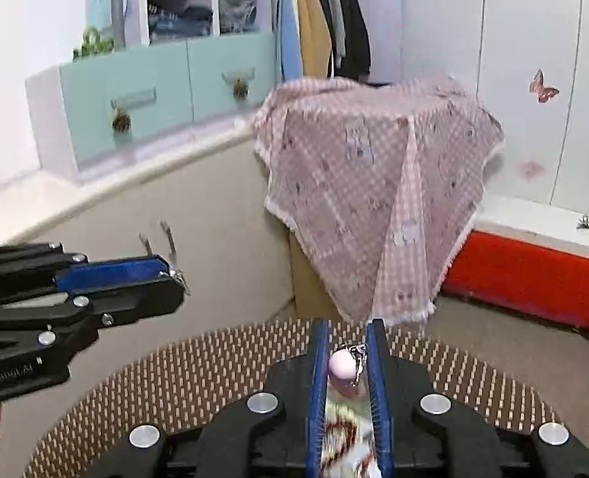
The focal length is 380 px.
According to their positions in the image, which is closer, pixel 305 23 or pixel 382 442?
pixel 382 442

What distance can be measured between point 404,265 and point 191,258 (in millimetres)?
574

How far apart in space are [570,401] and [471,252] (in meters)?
0.671

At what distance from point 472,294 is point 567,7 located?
122.4cm

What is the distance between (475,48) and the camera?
4.197 ft

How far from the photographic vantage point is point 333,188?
1099 mm

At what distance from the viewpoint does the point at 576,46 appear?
3.347 ft

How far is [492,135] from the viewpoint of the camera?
1.262 m

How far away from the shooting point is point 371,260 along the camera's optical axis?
1.087 meters

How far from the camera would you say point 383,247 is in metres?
1.058

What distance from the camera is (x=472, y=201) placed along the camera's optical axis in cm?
128.3

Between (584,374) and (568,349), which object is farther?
(568,349)

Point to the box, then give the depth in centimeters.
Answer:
(356, 452), 30.3 centimeters

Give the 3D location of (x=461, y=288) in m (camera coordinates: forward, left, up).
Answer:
(1.410, -0.656, -0.199)

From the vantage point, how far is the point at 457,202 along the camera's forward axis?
4.041ft

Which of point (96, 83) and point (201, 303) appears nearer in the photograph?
point (96, 83)

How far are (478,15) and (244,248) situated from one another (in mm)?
1259

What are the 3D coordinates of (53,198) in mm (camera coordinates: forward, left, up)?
(781, 576, 93)
